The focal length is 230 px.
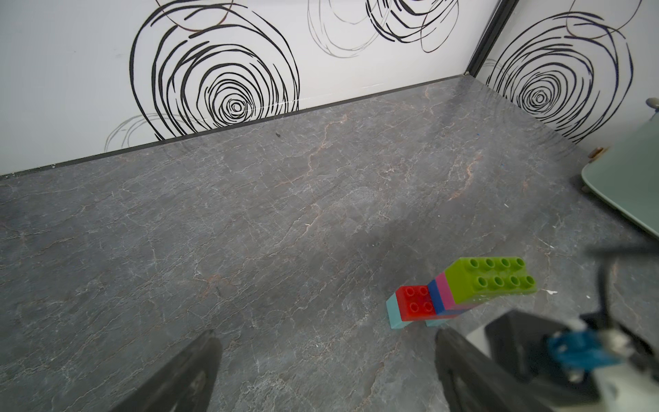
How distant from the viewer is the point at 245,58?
1.476 ft

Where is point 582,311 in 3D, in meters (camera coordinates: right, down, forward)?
(0.364, 0.138, 0.328)

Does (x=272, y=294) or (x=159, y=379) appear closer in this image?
(x=159, y=379)

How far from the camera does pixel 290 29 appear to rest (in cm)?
45.2

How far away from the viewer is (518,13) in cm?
63.8

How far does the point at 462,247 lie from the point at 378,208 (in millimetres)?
144

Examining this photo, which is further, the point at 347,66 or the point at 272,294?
the point at 347,66

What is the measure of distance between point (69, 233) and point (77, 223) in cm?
1.6

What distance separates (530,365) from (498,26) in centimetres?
89.2

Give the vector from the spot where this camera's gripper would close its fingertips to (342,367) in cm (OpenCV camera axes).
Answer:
(1.7, 12.1, 16.8)

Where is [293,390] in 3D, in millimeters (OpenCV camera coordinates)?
(-37, 184, 248)

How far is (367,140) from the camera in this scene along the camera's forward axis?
0.498 metres

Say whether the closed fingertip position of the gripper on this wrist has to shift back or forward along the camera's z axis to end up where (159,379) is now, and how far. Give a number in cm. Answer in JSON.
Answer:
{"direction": "back", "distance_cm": 2.9}

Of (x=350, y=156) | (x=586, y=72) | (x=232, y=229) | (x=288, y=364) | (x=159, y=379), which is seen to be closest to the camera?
(x=159, y=379)

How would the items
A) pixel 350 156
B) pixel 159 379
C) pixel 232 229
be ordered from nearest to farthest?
pixel 159 379 < pixel 232 229 < pixel 350 156

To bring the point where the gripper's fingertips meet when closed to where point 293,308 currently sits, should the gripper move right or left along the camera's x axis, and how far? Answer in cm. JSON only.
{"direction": "left", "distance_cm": 4.3}

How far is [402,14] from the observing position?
0.539m

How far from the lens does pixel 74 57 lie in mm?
341

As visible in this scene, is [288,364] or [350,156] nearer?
[288,364]

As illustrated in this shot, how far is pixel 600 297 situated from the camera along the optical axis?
0.341 m

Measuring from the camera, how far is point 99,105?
38.8 centimetres

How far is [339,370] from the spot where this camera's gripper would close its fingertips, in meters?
0.207

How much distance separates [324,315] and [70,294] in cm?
31.0

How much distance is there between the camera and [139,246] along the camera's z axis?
1.049 feet

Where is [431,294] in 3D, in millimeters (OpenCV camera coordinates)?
(117, 92, 259)

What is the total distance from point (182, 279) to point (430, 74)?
796 mm

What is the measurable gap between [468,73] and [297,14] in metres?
0.620
